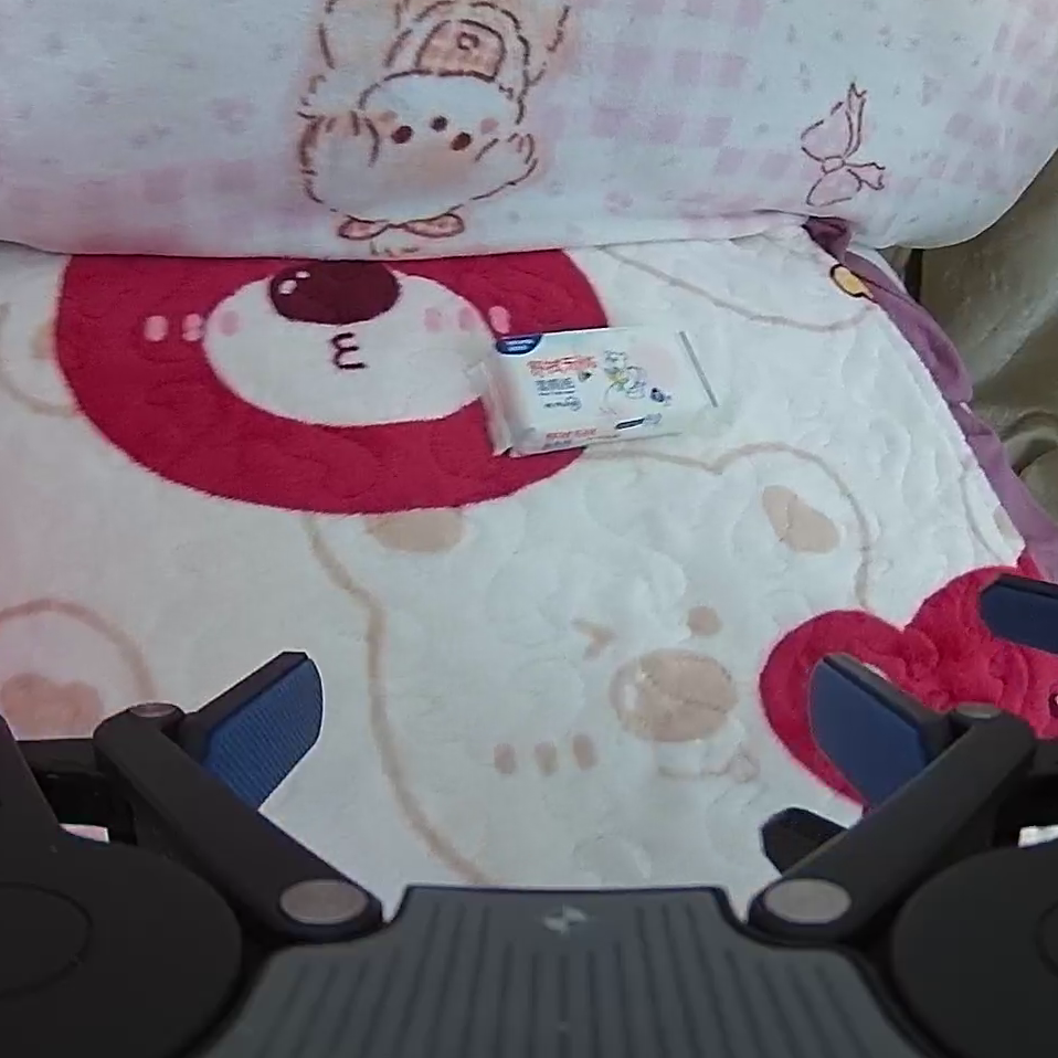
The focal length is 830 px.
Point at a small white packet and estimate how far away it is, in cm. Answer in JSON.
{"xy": [592, 384], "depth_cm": 31.6}
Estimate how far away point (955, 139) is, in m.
0.401
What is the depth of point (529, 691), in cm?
27.2
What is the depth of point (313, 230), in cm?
31.5
